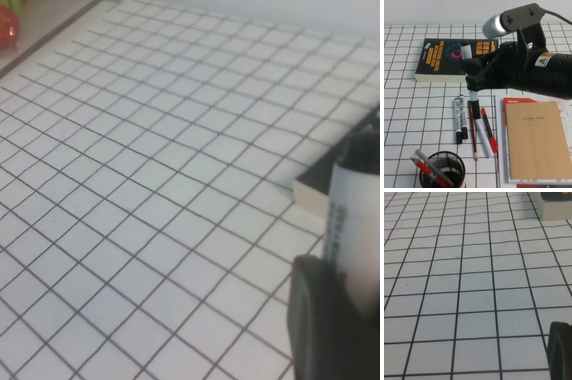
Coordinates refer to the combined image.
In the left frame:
Depth of the point at 343,160 from the viewer? Write numbers in words. Eleven centimetres.
Depth-wise, the marker near 368,216 or the point at 65,338: which comes first? The marker near 368,216.
How far off is the point at 300,47 from whoever took this picture? Write numbers in words. Sixty-nine centimetres.
